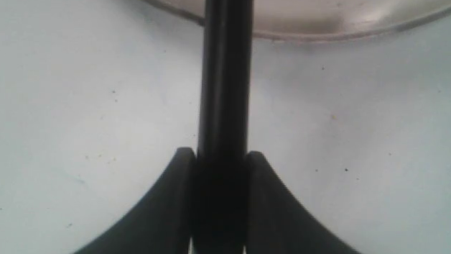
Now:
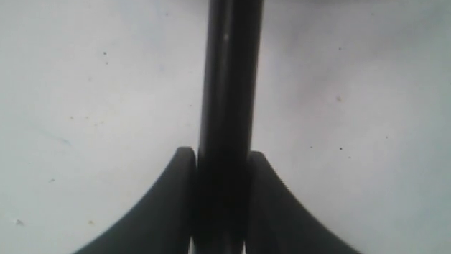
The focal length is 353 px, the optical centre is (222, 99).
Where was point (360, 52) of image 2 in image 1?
[340, 79]
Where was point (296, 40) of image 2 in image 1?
[280, 74]
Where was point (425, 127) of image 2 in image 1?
[423, 147]
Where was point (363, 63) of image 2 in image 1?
[345, 89]
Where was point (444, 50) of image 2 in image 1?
[419, 70]
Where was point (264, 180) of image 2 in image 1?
on the gripper
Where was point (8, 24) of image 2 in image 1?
[36, 85]
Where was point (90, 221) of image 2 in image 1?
out of view
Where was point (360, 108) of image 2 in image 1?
[354, 132]
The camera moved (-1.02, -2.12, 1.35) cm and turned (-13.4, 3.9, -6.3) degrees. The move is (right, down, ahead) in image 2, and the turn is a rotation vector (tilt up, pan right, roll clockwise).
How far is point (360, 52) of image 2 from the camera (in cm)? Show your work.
Match in image 1: (340, 79)
Lens distortion: small
Corrected for the turn = (340, 79) rotated by (13.4, -3.9, 6.3) degrees = (324, 7)
Disparity in y = 7 - 52 = -45 px
Pixels from centre = 7 - 99 = -92 px
Depth = (focal length * move down - pixels from centre * move ahead) / disparity = (353 * (-2.12) - (-92) * 1.35) / (-45) = (-748.36 - (-124.2)) / (-45) = -624.16 / (-45) = 13.9 cm
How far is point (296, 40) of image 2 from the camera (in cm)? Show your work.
Match in image 1: (280, 74)
Lens distortion: small
Corrected for the turn = (280, 74) rotated by (13.4, -3.9, 6.3) degrees = (265, -6)
Disparity in y = -6 - 40 = -46 px
Pixels from centre = -6 - 99 = -105 px
Depth = (focal length * move down - pixels from centre * move ahead) / disparity = (353 * (-2.12) - (-105) * 1.35) / (-46) = (-748.36 - (-141.75)) / (-46) = -606.61 / (-46) = 13.2 cm
